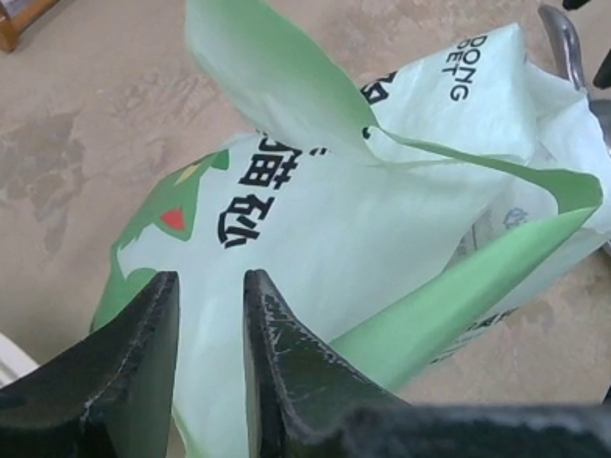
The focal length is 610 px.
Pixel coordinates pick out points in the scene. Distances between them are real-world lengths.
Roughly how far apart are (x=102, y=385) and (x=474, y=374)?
1.281 ft

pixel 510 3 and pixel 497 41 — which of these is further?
pixel 510 3

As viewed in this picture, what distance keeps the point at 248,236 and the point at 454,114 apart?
0.307ft

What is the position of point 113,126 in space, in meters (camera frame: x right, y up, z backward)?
(-0.151, 0.080, -0.460)

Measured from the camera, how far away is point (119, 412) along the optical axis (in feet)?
0.24

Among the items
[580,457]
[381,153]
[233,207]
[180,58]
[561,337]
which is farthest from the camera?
[180,58]

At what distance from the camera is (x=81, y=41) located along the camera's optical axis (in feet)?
1.58

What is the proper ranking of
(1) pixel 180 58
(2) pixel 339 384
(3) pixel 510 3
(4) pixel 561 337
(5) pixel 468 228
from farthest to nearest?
1. (3) pixel 510 3
2. (1) pixel 180 58
3. (4) pixel 561 337
4. (5) pixel 468 228
5. (2) pixel 339 384

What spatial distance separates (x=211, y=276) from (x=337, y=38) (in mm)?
339

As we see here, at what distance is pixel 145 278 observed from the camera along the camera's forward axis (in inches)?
10.59

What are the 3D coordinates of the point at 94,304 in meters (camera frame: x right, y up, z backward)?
(-0.146, -0.052, -0.412)

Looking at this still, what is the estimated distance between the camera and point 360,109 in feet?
0.81

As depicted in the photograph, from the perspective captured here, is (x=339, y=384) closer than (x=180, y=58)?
Yes

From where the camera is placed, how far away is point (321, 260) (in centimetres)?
23.0

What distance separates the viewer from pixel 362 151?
238mm

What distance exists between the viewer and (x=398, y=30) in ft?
1.74

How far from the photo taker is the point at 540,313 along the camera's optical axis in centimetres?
45.7

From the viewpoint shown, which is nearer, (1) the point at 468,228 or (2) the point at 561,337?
(1) the point at 468,228

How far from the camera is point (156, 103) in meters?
0.47

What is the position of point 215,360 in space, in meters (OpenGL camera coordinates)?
(-0.032, -0.047, -0.217)

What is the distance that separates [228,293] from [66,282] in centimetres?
22.6

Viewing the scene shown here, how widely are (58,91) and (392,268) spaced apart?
0.36 meters

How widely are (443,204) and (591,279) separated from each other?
30.3 centimetres
